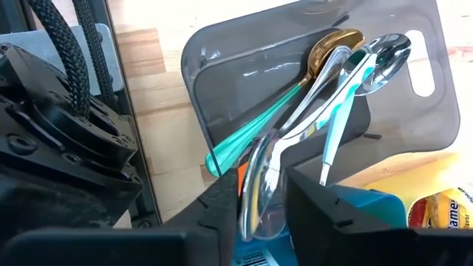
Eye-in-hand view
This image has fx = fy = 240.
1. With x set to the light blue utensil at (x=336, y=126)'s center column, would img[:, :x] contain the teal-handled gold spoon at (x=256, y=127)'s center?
yes
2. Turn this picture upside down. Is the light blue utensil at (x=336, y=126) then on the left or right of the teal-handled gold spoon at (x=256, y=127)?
left
